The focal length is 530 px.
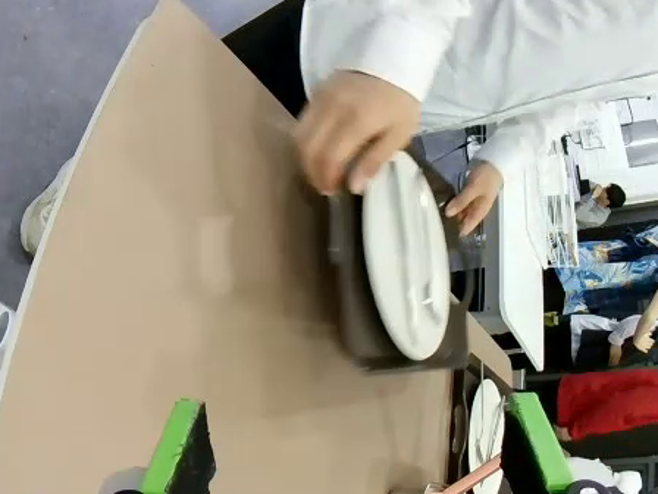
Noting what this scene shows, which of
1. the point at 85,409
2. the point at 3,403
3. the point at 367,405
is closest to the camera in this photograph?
the point at 3,403

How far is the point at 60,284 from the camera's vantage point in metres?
0.321

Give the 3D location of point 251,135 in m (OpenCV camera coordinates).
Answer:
(-0.076, -0.110, 0.517)

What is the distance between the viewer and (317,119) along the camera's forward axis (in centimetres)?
43.2

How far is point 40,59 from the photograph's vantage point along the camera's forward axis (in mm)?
1140

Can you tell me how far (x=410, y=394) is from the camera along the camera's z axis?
74.6cm

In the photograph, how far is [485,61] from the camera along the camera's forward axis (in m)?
0.646

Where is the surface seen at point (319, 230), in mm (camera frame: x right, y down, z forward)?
(-11, -19, 599)

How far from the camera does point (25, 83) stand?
110.3cm

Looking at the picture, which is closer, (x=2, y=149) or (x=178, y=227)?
(x=178, y=227)

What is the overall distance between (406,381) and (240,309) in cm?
35.7

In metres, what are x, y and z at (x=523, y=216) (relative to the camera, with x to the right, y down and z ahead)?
(0.656, -0.104, 1.720)

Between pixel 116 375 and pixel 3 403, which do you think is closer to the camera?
pixel 3 403

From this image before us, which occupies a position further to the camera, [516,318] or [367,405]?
[516,318]

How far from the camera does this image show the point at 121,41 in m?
1.369

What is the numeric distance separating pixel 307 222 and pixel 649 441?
4.887m

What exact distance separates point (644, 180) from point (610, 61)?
16.918 feet

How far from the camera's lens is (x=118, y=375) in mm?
348

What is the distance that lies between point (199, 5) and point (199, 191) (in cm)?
148.4

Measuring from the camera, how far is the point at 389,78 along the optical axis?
0.428 metres

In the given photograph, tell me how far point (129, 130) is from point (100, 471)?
0.825 feet

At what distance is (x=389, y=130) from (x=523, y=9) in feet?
0.994

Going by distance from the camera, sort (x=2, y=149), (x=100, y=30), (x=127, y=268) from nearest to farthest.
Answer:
(x=127, y=268) → (x=2, y=149) → (x=100, y=30)
